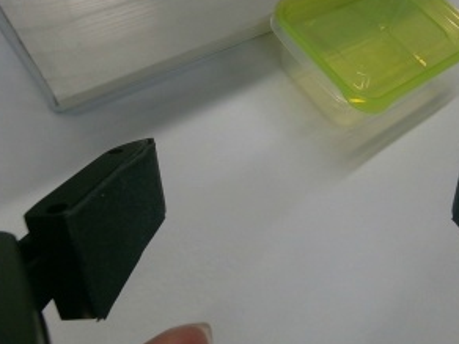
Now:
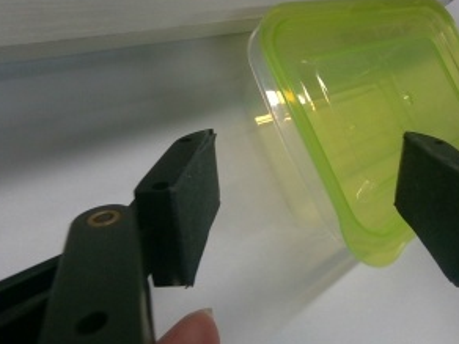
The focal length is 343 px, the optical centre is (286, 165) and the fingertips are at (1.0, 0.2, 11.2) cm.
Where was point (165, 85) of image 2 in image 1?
[234, 69]
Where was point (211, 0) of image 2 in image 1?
[249, 16]
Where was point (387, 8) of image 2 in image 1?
out of view
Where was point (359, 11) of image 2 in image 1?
out of view
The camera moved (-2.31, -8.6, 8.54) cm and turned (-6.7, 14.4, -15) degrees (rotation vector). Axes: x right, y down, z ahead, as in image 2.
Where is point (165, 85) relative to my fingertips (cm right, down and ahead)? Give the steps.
Same point in image 1: (234, 69)
Lens distortion: small
With the camera's turn undone = (234, 69) rotated by (6.7, -14.4, 15) degrees = (173, -7)
Shift in y = -7 - 85 = -92 px
Pixels from centre = -7 - 165 = -172 px
Depth = (focal length * move down - pixels from centre * move ahead) / shift = (343 * (-8.6) - (-172) * 8.54) / (-92) = (-2949.8 - (-1468.88)) / (-92) = -1480.92 / (-92) = 16.1 cm
Right of the camera = (x - centre x) * depth / focal length = (165 - 286) * 16.1 / 343 = -5.7 cm
Down from the camera = (y - centre y) * depth / focal length = (85 - 165) * 16.1 / 343 = -3.8 cm
From the fingertips = (right, down, depth) - fingertips = (-5.7, -3.8, 16.1) - (1.0, 0.2, 11.2) = (-6.7, -4.0, 4.9) cm
Is that point where the fingertips would close? no
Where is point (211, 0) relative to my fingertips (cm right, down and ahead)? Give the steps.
Same point in image 1: (249, 16)
Lens distortion: small
With the camera's turn undone = (249, 16) rotated by (6.7, -14.4, 15) degrees = (204, -60)
Shift in y = -60 - 0 = -60 px
Pixels from centre = -60 - 165 = -225 px
Depth = (focal length * move down - pixels from centre * move ahead) / shift = (343 * (-8.6) - (-225) * 8.54) / (-60) = (-2949.8 - (-1921.5)) / (-60) = -1028.3 / (-60) = 17.1 cm
Right of the camera = (x - centre x) * depth / focal length = (211 - 286) * 17.1 / 343 = -3.7 cm
Down from the camera = (y - centre y) * depth / focal length = (0 - 165) * 17.1 / 343 = -8.2 cm
From the fingertips = (right, down, depth) - fingertips = (-3.7, -8.2, 17.1) - (1.0, 0.2, 11.2) = (-4.7, -8.4, 5.9) cm
Is that point where the fingertips would close? no
